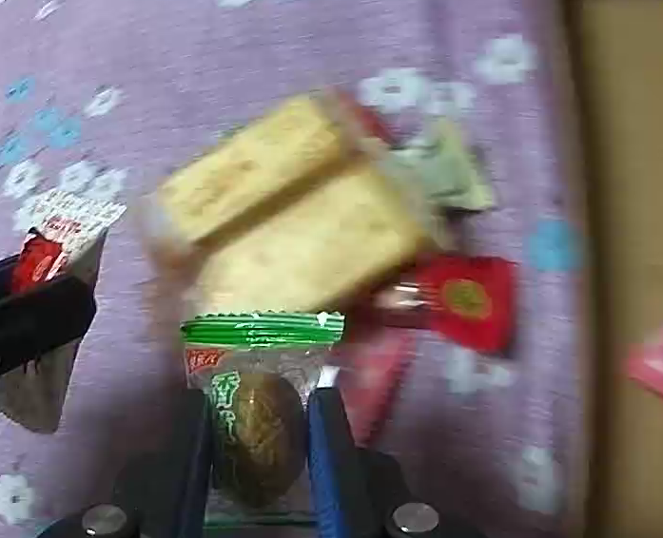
Distance of the point at x=290, y=491 from camera < 30 cm? (Y/N)
=> Y.
What's the distance to the point at x=115, y=128 from the camera position (cm)? No need to be exact. Digits only.
=> 27
Give me the depth of the point at x=449, y=46. Report lengths in cm. No need to be exact. Digits only.
=> 22
